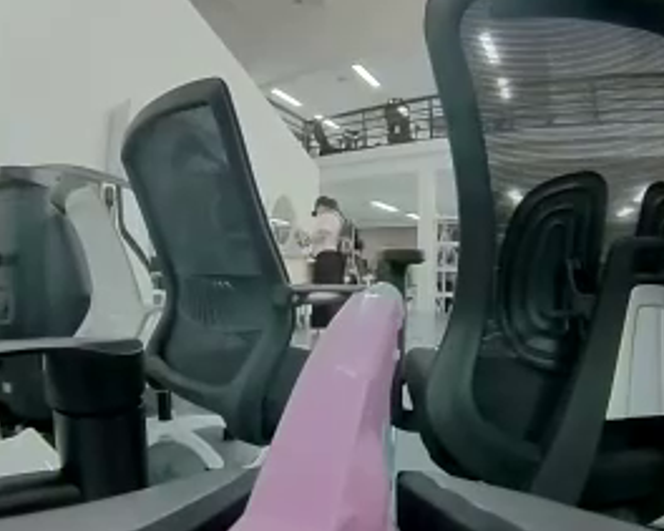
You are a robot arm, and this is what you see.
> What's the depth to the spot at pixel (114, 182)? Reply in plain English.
Around 147 centimeters.
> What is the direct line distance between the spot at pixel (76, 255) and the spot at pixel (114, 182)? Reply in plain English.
It comes to 38 centimeters.
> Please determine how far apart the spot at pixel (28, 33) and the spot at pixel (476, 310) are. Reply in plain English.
It comes to 301 centimeters.
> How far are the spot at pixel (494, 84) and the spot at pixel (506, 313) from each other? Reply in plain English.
That's roughly 28 centimeters.
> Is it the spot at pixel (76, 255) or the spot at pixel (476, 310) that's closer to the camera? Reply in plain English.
The spot at pixel (476, 310).
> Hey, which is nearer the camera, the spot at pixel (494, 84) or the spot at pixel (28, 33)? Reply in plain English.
The spot at pixel (494, 84), it seems.
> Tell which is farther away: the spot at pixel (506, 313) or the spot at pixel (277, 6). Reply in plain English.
Looks like the spot at pixel (277, 6).
